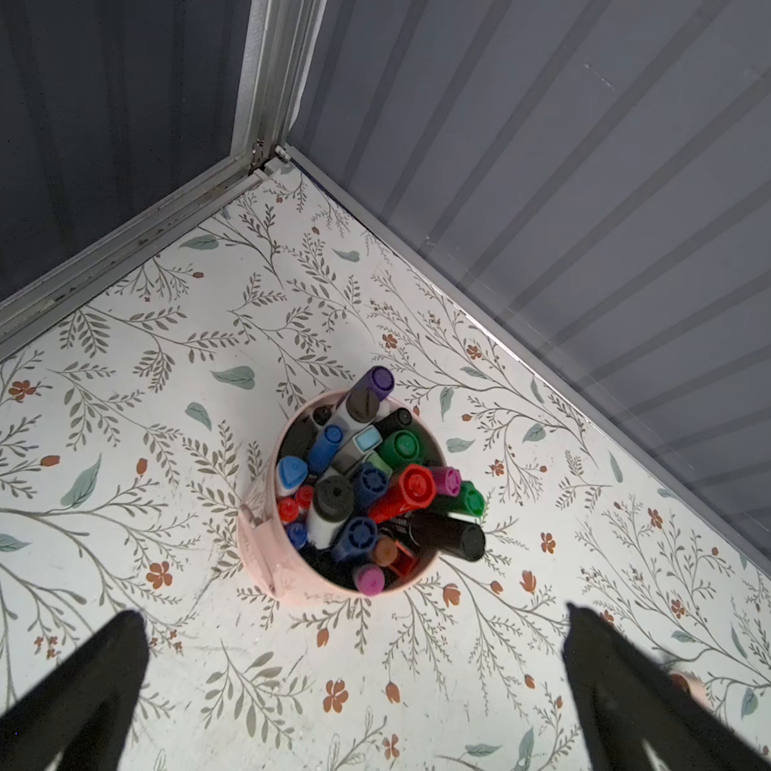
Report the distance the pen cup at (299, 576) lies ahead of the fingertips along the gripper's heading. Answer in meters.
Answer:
0.074
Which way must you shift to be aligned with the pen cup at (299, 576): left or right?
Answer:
left
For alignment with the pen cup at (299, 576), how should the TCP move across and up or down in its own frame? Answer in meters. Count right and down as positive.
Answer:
(-0.024, 0.071)
